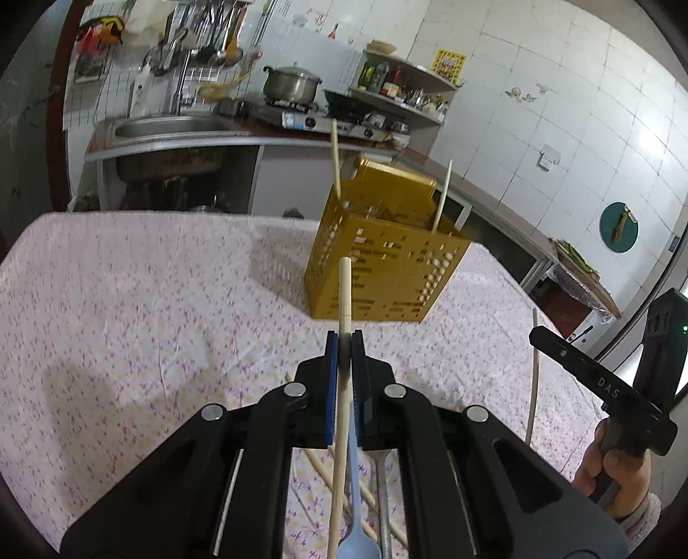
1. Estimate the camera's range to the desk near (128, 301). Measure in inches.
8.2 inches
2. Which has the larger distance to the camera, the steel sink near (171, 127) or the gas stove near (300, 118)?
The gas stove
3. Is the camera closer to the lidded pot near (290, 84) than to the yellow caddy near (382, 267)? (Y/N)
N
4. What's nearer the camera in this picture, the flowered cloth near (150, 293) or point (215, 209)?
The flowered cloth near (150, 293)
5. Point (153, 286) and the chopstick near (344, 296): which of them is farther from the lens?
Point (153, 286)
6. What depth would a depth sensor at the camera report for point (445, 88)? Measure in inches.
59.7 inches
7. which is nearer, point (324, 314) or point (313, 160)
Point (324, 314)
